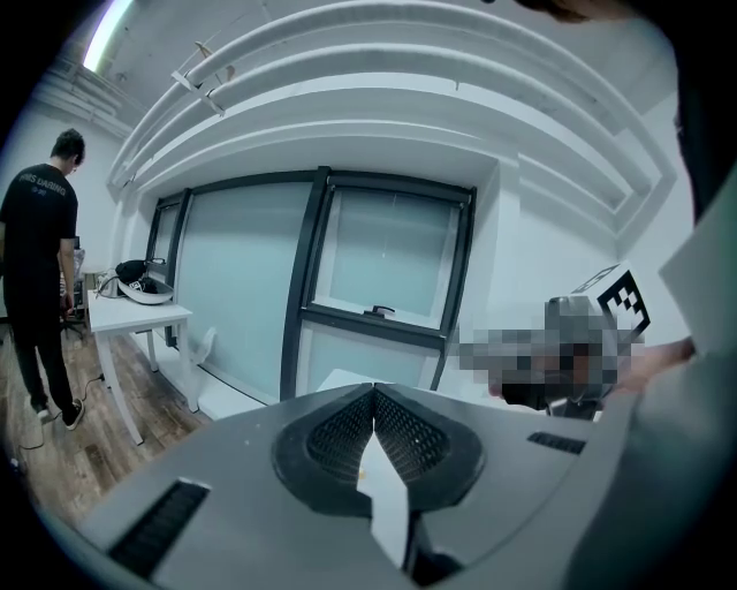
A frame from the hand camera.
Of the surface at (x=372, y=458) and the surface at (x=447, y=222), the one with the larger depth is the surface at (x=447, y=222).
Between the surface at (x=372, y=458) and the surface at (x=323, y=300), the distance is 0.85m.
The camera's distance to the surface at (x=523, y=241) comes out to 0.59m.
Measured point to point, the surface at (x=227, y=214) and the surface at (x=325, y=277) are 1.05m apart.
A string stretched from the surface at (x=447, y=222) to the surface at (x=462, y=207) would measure 0.12m.
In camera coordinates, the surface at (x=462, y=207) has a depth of 0.84m.
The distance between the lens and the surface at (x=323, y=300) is 1.03m.
